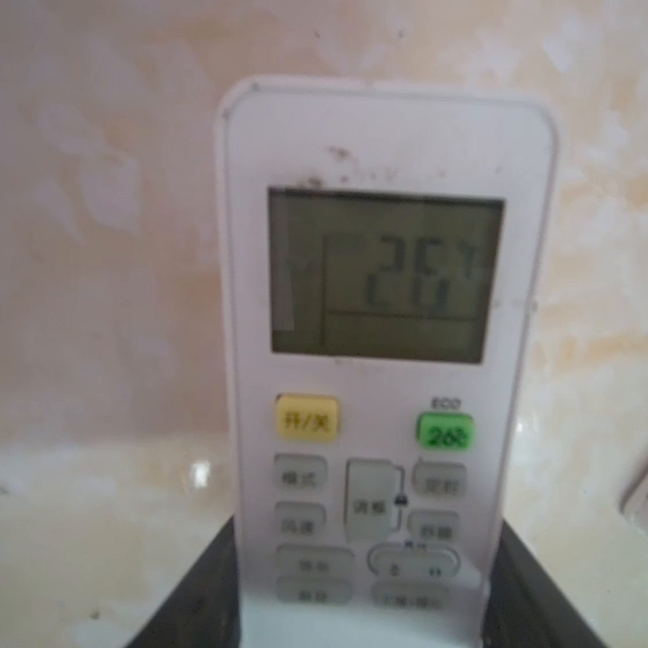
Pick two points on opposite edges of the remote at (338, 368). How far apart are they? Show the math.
Real size ≈ 5.2 cm
Edge pixels: (227, 368), (521, 368)
Apparent size = 521 - 227 = 294 px
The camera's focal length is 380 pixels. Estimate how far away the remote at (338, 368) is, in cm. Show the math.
Distance from the camera = focal length * real size / apparent size = 380 * 5.2 / 294 = 6.7 cm
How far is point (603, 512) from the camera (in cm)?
16.1
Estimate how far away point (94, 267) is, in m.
0.10
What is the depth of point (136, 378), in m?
0.11
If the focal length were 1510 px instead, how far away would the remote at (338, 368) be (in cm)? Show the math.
Distance from the camera = focal length * real size / apparent size = 1510 * 5.2 / 294 = 26.7 cm
